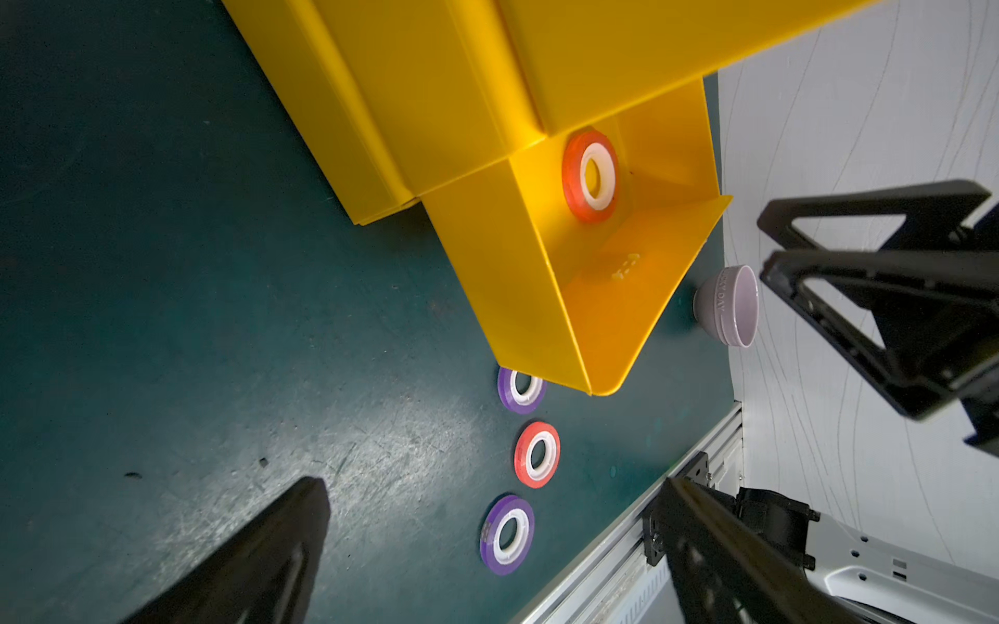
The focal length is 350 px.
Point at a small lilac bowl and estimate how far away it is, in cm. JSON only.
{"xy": [727, 303], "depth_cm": 48.3}
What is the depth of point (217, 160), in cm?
16.6
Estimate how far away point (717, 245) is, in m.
0.618
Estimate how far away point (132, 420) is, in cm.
14.8
